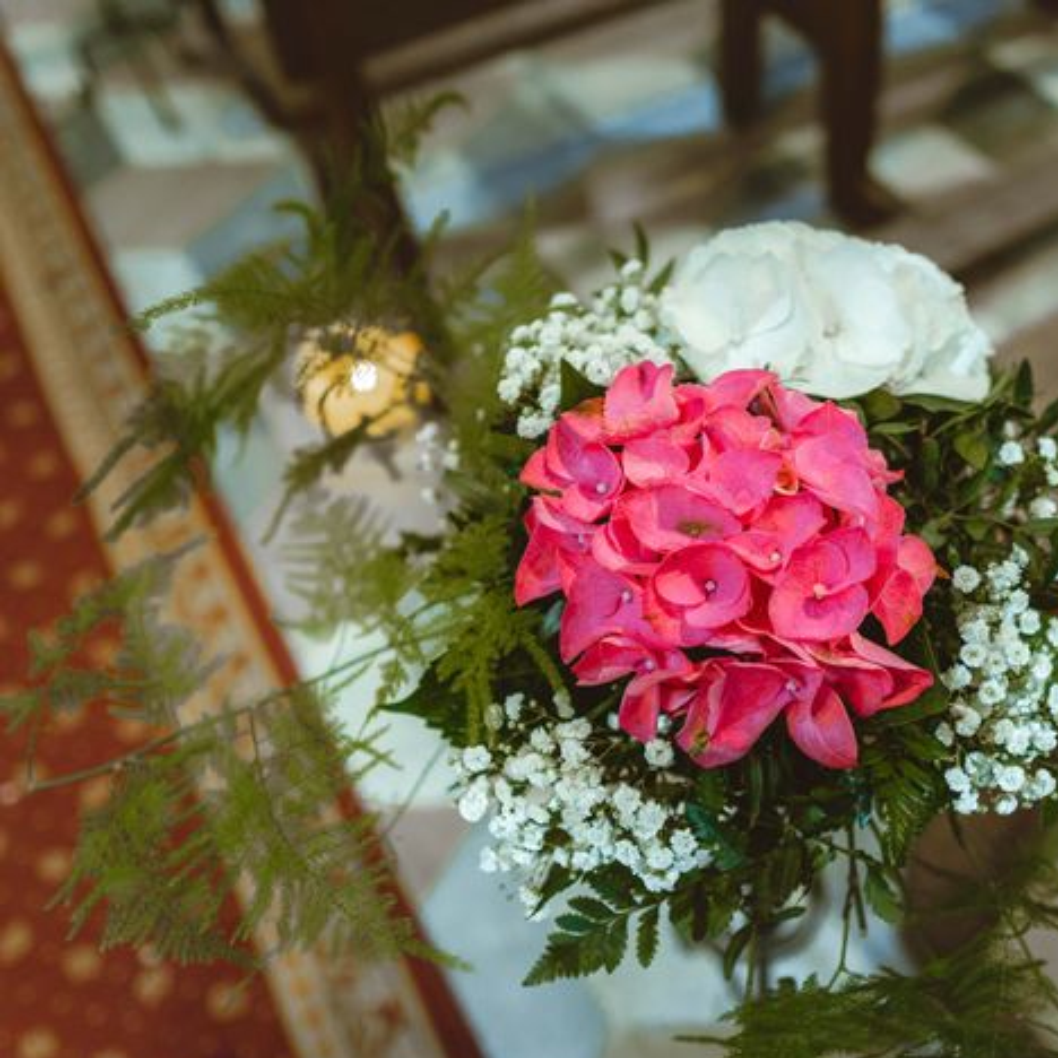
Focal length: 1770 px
Give your best guess for how wide the pink hydrangea flower at pixel (724, 561) is. Give it in mm. A rough figure will do. Number only.
Answer: 161
What distance is the pink hydrangea flower at pixel (724, 561) from the camera at (mm)? A rough figure will do. Number only.
Answer: 632
